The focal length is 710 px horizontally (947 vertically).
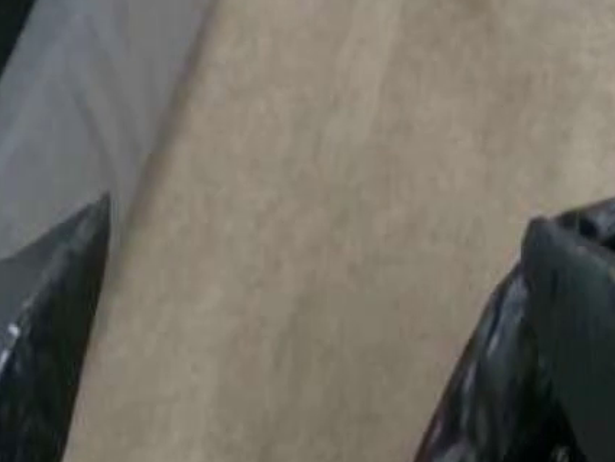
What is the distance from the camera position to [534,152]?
603 mm

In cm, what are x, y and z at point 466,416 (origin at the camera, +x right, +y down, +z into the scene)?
(5.3, 4.7, 24.1)

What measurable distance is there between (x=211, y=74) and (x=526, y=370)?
0.475m

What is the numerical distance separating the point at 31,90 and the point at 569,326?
15.06 inches

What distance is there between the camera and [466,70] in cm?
64.1

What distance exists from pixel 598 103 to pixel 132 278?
41.1 cm

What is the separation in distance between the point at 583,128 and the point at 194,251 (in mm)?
336

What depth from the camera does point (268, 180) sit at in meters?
0.613

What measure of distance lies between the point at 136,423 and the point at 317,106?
0.856ft

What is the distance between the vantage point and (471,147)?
1.996 feet

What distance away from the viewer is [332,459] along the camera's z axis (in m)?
0.517

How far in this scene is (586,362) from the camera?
12.1cm

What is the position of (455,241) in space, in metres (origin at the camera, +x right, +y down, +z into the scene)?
(0.117, 0.007, 0.576)

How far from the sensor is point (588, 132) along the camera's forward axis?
607mm

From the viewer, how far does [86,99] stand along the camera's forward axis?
1.606 feet

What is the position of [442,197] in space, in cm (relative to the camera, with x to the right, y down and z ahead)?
(10.9, -2.0, 59.2)

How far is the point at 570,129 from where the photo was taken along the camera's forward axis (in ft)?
1.999

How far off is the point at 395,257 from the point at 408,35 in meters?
0.174
